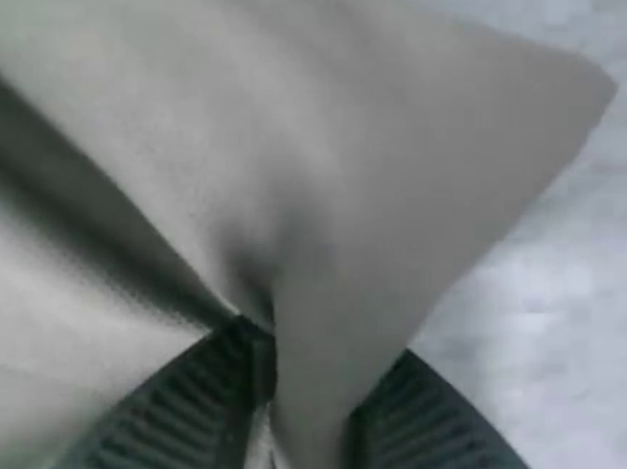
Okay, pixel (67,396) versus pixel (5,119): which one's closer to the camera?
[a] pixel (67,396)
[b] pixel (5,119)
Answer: b
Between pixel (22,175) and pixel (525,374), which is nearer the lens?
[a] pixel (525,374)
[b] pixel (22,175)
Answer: b
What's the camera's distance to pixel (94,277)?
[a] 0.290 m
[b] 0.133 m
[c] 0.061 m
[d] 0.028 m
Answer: b
